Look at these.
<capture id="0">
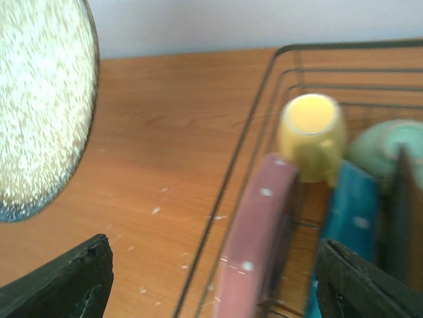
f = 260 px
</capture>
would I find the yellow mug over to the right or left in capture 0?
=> right
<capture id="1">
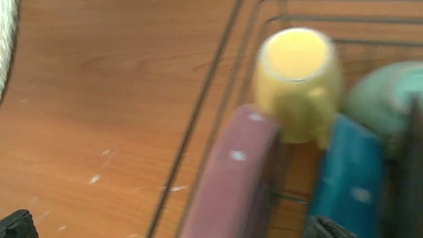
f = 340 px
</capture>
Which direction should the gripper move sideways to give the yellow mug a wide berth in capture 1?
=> left
